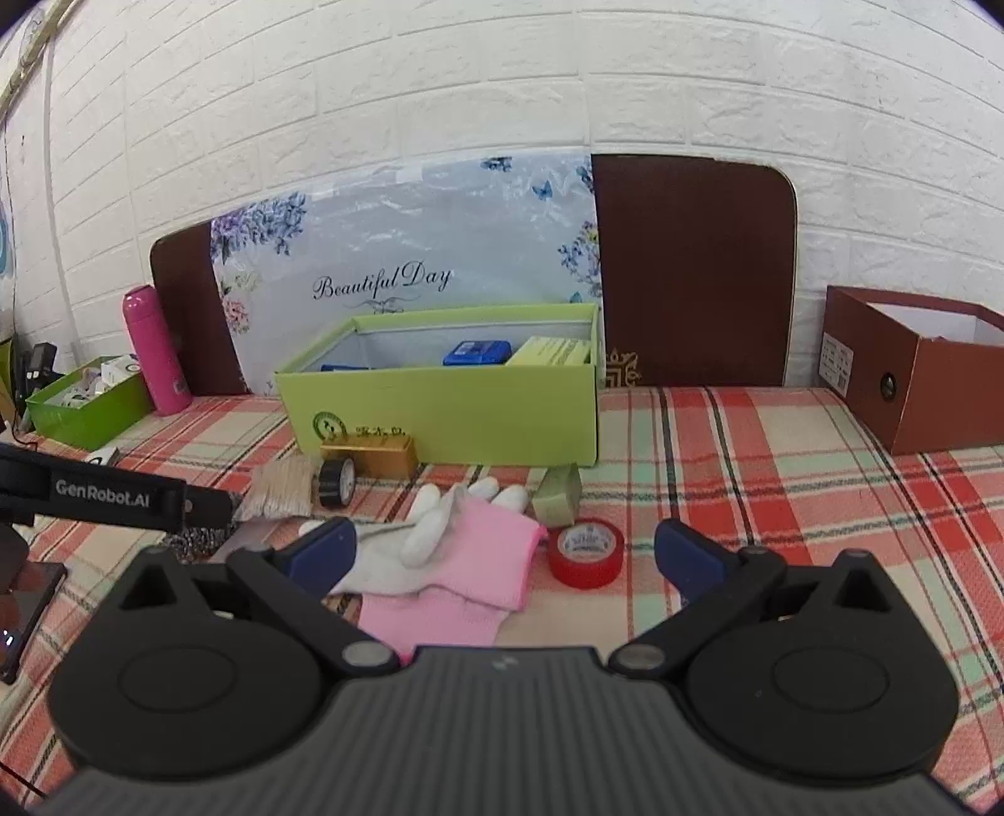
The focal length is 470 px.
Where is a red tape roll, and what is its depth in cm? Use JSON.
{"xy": [587, 550], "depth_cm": 26.6}
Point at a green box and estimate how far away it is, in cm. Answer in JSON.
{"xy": [469, 415], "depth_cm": 35.6}
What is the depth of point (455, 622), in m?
0.23
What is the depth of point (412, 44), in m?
0.39
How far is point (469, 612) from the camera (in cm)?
24.0
